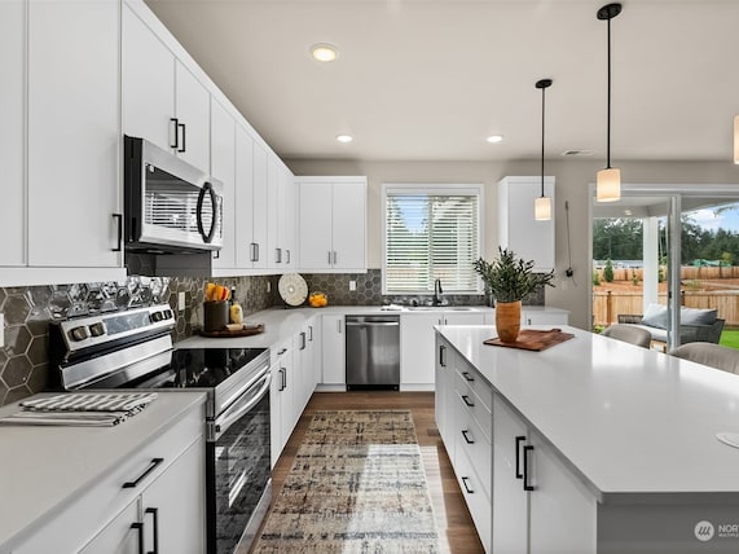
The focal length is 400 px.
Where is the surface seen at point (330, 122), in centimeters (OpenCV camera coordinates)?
(-34, -137, 356)

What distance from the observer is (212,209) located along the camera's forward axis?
6.72ft

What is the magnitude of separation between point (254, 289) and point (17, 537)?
347 centimetres

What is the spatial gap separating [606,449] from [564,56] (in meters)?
2.40

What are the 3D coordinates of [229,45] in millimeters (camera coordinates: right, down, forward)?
(-815, -1350, 2361)

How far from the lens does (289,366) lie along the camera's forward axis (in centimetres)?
292

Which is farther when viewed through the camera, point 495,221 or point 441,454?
point 495,221

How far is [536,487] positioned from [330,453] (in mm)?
1975

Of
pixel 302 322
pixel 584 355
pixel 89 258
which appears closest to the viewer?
pixel 89 258

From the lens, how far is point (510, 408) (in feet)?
4.42

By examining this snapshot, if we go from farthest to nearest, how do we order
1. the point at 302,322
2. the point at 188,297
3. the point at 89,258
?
the point at 302,322 > the point at 188,297 > the point at 89,258

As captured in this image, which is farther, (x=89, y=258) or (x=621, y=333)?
(x=621, y=333)

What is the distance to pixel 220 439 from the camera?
1.57 metres

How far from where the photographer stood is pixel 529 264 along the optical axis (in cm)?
238

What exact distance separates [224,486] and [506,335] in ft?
5.35

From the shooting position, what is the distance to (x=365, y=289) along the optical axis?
487cm

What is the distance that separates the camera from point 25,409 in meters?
1.26

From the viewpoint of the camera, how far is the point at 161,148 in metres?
1.65

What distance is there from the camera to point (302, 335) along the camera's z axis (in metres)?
3.43

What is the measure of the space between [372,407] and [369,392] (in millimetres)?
435

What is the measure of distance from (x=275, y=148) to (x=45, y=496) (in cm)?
401

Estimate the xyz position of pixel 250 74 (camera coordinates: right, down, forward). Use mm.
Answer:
(-794, -1354, 2698)

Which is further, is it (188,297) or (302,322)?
(302,322)
